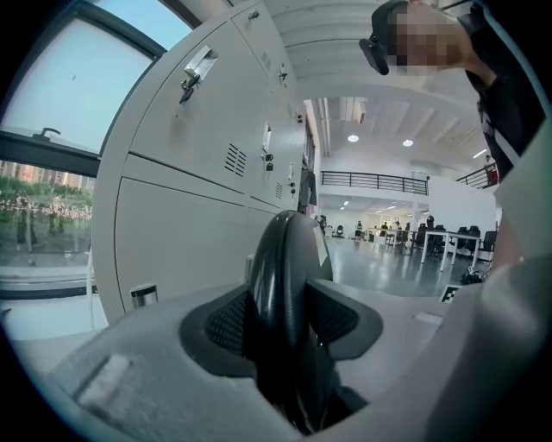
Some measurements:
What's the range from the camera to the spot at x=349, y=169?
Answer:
611.8 cm
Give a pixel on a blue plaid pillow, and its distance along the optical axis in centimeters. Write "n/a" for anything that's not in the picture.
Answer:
n/a
